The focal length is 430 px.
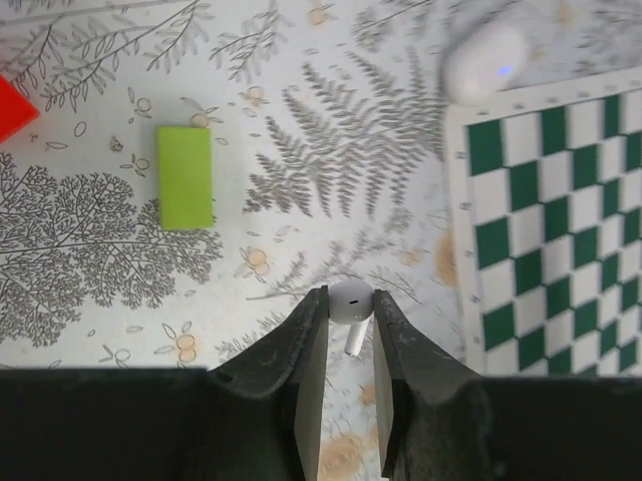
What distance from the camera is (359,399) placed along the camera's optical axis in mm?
303

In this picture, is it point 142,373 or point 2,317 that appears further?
point 2,317

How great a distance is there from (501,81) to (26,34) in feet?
0.845

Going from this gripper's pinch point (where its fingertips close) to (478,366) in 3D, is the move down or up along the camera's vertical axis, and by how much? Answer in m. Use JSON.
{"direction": "down", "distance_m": 0.084}

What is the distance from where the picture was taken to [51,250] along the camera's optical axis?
0.698ft

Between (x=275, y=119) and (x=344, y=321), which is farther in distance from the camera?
(x=275, y=119)

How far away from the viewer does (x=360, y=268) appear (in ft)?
0.930

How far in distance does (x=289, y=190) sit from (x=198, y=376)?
223 mm

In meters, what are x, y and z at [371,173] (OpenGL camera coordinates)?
(0.033, 0.042, -0.274)

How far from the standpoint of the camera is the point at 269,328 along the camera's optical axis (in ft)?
0.870

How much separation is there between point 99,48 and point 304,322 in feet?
0.572

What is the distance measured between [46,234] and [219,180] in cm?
8.4

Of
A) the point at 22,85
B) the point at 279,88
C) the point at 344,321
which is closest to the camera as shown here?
the point at 344,321

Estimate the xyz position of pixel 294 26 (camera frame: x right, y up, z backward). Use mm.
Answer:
(-14, 117, -238)

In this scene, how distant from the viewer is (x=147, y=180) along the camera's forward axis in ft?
0.733

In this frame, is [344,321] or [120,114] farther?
[120,114]

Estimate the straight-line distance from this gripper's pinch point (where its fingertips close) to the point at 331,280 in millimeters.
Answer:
128

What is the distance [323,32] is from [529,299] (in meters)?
0.269

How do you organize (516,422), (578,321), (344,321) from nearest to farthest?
(516,422) → (344,321) → (578,321)

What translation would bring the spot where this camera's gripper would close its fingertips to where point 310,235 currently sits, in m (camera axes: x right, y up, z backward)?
(-0.016, 0.023, -0.116)

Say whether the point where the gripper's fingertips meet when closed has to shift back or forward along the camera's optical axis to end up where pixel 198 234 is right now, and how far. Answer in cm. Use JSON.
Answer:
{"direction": "forward", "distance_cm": 8.9}

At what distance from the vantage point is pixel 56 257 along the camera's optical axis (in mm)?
214

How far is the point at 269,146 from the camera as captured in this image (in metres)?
0.245

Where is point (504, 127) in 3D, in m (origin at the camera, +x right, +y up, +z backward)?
(0.136, 0.084, -0.310)

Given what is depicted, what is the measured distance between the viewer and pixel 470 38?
10.67 inches

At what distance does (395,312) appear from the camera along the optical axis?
0.386ft

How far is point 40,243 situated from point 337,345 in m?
0.175
